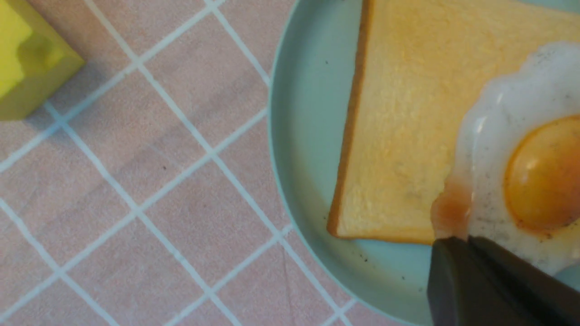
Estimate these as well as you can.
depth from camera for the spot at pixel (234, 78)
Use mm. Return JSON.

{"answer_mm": 167}

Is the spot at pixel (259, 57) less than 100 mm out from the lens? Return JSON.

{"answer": false}

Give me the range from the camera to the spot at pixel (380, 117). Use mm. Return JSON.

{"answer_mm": 173}

